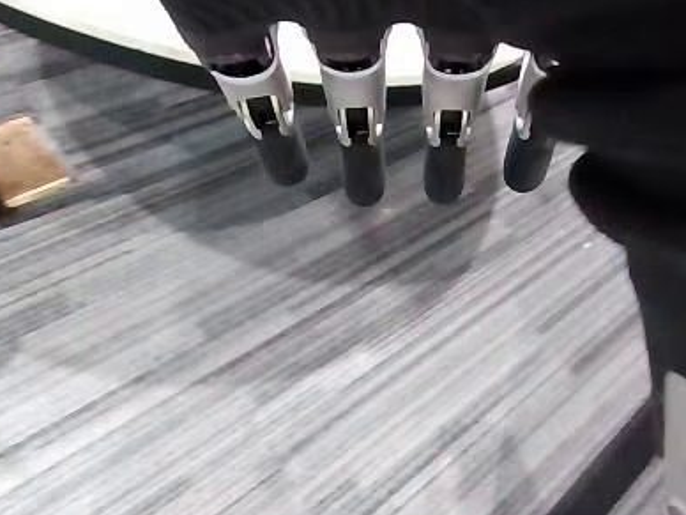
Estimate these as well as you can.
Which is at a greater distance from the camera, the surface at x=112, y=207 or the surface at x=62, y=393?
surface at x=112, y=207
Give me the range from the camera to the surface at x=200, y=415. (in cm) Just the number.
57.0
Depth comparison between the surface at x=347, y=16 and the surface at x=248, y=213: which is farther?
surface at x=248, y=213
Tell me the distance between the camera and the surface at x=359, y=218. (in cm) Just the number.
72.8
